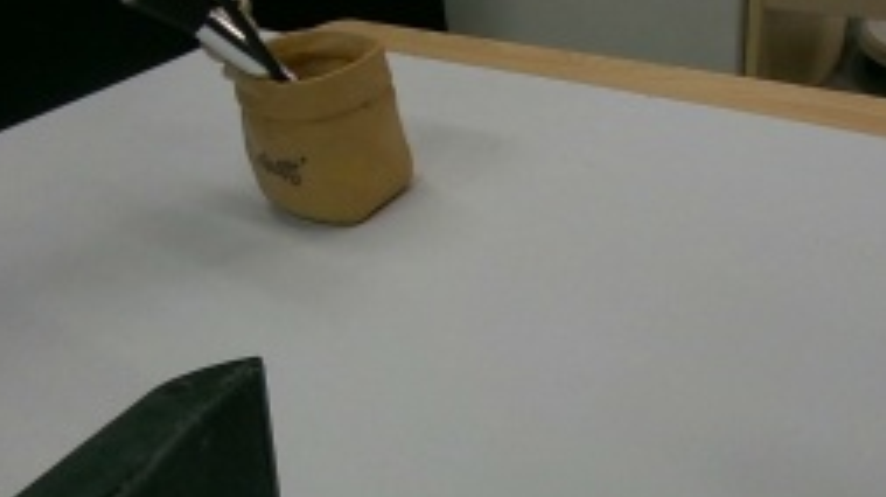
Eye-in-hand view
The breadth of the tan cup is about 7.8cm.
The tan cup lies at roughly 35.7cm from the camera.
